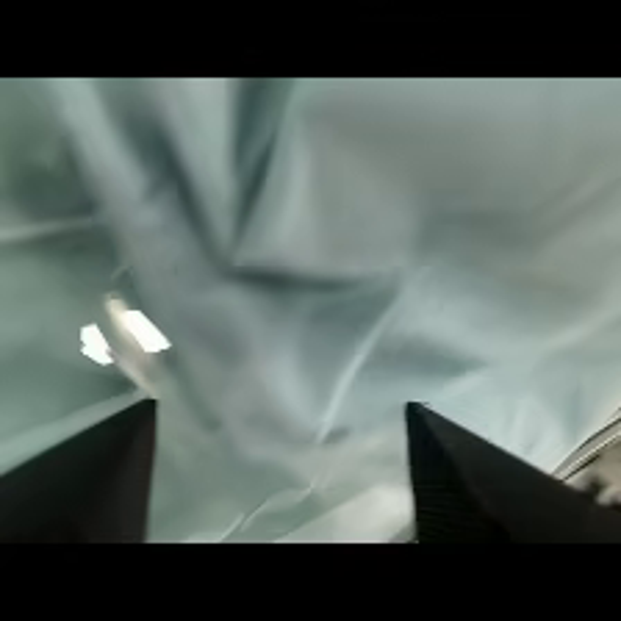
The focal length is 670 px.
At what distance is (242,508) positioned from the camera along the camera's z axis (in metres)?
0.227

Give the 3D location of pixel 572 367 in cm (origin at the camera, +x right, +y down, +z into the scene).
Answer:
(14.8, 2.4, 34.8)

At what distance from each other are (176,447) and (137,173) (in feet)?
0.273

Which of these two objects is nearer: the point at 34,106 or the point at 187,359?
the point at 34,106

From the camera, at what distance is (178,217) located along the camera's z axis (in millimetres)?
160

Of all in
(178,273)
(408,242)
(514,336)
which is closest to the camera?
(178,273)

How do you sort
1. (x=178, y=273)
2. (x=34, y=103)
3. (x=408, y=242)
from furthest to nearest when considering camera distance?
(x=408, y=242) > (x=178, y=273) > (x=34, y=103)

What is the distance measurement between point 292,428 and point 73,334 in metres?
0.091

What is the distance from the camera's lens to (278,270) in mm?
187

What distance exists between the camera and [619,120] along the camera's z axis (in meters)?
0.265

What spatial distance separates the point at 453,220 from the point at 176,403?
0.370 ft

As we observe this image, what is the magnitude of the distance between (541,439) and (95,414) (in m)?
0.274

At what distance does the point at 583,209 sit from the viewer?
0.279 m

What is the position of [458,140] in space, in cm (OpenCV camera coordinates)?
(5.4, -5.7, 21.1)

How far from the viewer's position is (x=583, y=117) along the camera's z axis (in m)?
0.248

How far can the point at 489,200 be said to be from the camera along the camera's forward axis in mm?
235

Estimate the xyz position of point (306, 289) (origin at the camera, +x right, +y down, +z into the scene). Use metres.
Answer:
(0.005, -0.009, 0.198)

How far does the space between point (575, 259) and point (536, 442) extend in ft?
0.378

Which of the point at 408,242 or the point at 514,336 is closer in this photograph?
the point at 408,242

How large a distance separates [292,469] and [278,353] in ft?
0.175

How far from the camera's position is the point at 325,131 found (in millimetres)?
176

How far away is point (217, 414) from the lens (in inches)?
7.81

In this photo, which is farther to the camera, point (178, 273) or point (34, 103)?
point (178, 273)
